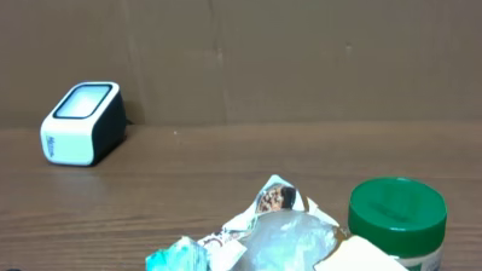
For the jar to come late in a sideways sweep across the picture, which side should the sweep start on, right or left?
left

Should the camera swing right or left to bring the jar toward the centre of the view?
right

